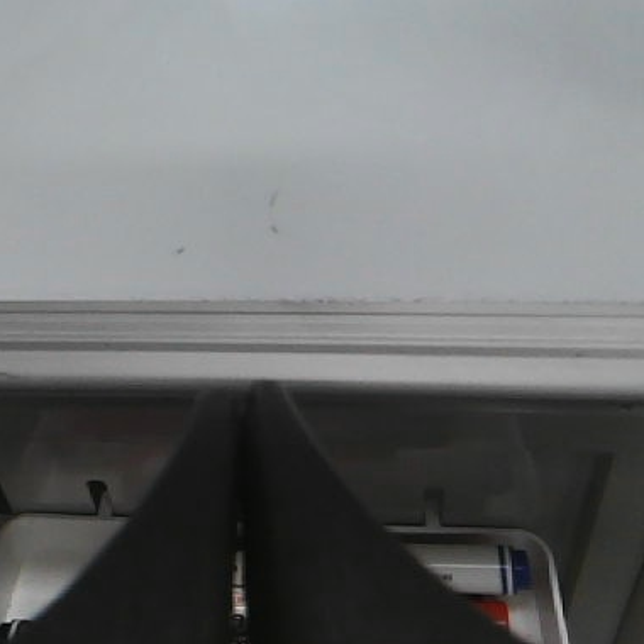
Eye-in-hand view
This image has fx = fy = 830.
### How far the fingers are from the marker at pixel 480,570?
The marker at pixel 480,570 is 0.216 m away.

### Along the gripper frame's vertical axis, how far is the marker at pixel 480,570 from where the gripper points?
It's 0.148 m down in the gripper's frame.

